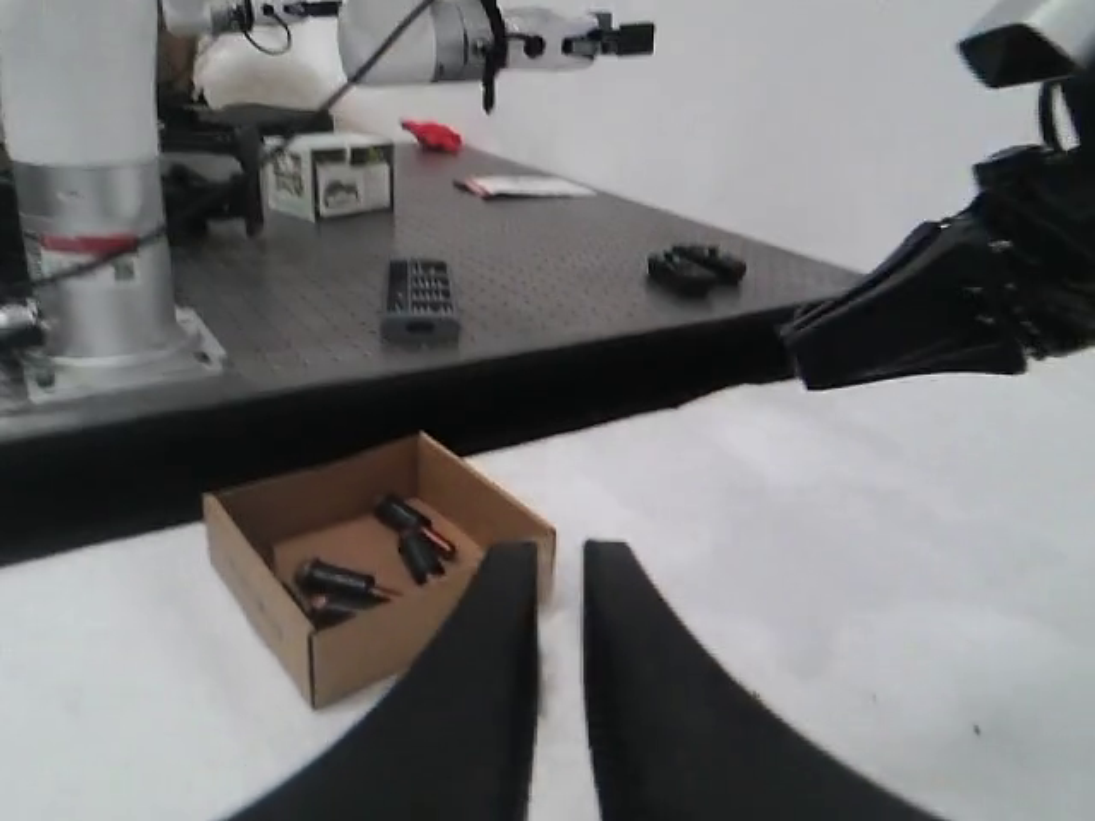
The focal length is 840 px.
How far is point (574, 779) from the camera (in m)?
0.379
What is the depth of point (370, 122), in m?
1.900
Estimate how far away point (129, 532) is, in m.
0.549
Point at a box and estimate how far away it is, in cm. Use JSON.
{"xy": [368, 661], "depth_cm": 41.6}
